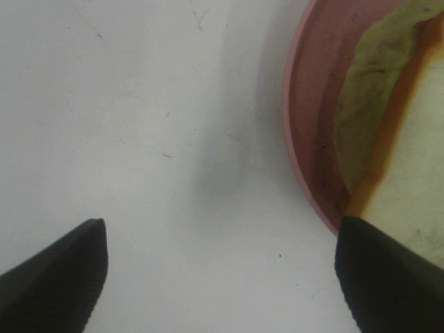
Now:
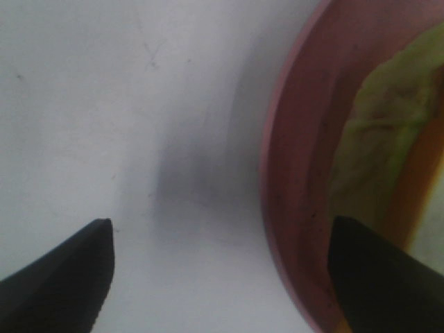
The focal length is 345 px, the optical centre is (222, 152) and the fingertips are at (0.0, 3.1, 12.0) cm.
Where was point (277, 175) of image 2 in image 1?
[296, 112]
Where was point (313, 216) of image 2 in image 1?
[324, 147]
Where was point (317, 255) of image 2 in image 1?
[328, 176]
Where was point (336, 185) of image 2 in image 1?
[343, 115]
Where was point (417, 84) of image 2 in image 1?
[402, 38]
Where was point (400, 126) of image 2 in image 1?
[390, 69]
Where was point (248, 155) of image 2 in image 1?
[272, 100]
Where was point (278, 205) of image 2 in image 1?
[297, 136]
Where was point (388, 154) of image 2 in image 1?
[381, 90]
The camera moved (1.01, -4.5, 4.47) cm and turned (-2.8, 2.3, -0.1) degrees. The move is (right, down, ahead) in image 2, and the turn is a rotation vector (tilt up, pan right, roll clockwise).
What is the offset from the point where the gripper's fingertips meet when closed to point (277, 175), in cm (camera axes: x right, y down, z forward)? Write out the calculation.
Same point in image 1: (296, 112)
Lens distortion: small
Without the rotation = (296, 112) rotated by (2.8, -2.3, 0.1) degrees = (282, 95)
Disparity in y = 95 - 175 = -80 px
Pixels from centre = 95 - 152 = -57 px
Depth = (focal length * move down - pixels from centre * move ahead) / disparity = (345 * (-4.5) - (-57) * 4.47) / (-80) = (-1552.5 - (-254.79)) / (-80) = -1297.71 / (-80) = 16.2 cm
Right of the camera = (x - centre x) * depth / focal length = (277 - 222) * 16.2 / 345 = 2.6 cm
Down from the camera = (y - centre y) * depth / focal length = (175 - 152) * 16.2 / 345 = 1.1 cm
From the fingertips = (right, down, depth) - fingertips = (2.6, 1.1, 16.2) - (0.0, 3.1, 12.0) = (2.6, -2.0, 4.2) cm
Between the fingers? no
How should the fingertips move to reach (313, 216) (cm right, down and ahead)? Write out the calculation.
Same point in image 1: (324, 147)
Lens distortion: small
Without the rotation = (324, 147) rotated by (2.8, -2.3, 0.1) degrees = (309, 130)
Disparity in y = 130 - 216 = -86 px
Pixels from centre = 130 - 152 = -22 px
Depth = (focal length * move down - pixels from centre * move ahead) / disparity = (345 * (-4.5) - (-22) * 4.47) / (-86) = (-1552.5 - (-98.34)) / (-86) = -1454.16 / (-86) = 16.9 cm
Right of the camera = (x - centre x) * depth / focal length = (313 - 222) * 16.9 / 345 = 4.5 cm
Down from the camera = (y - centre y) * depth / focal length = (216 - 152) * 16.9 / 345 = 3.1 cm
From the fingertips = (right, down, depth) - fingertips = (4.5, 3.1, 16.9) - (0.0, 3.1, 12.0) = (4.5, 0.0, 4.9) cm
Between the fingers? no
